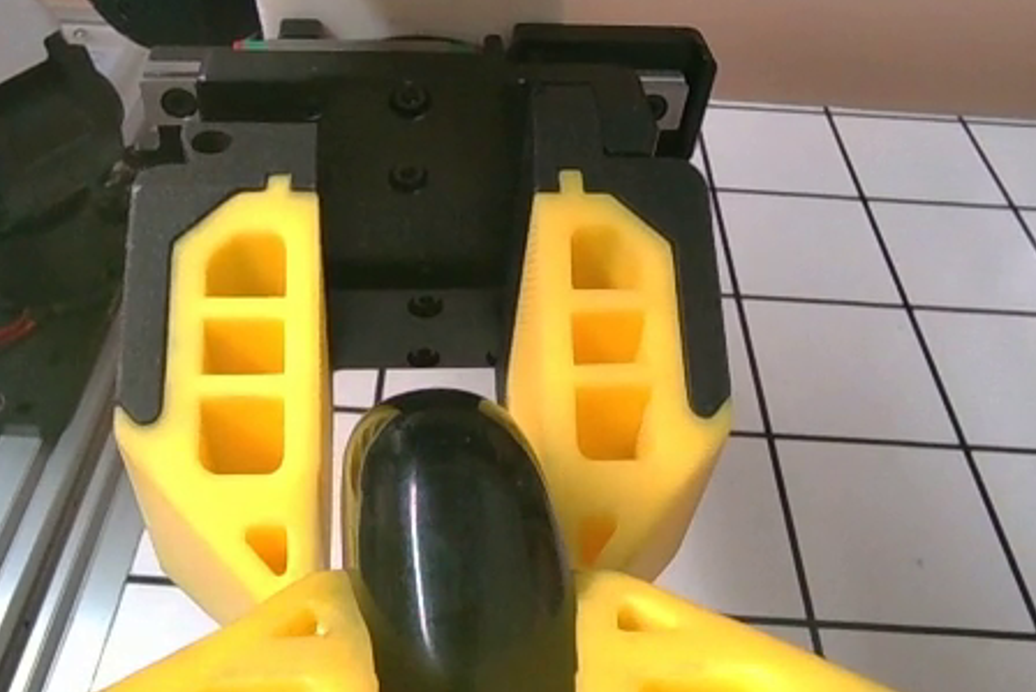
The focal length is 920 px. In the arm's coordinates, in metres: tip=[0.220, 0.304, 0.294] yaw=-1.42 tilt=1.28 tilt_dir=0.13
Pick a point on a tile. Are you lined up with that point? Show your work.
Tile: at (898, 540)
Spot straight below the gripper: (472, 631)
Error right in the picture ≈ 0.226 m
Error up in the picture ≈ 0.186 m
Picture right, in the arm's axes = (cos(yaw), sin(yaw)) = (cos(-1.42), sin(-1.42)) = (0.150, -0.989)
Picture up, in the arm's axes = (-sin(yaw), cos(yaw)) = (0.989, 0.150)
Move = error right × picture right + error up × picture up = 0.226 × (0.150, -0.989) + 0.186 × (0.989, 0.150) = (0.218, -0.196) m
Target = tip + move = (0.220, 0.304) + (0.218, -0.196) = (0.438, 0.108) m
Distance to move = √(0.218² + (-0.196)²) = 0.293 m
Lined up (within 0.02 m)? 0.293 ≥ 0.02, so no
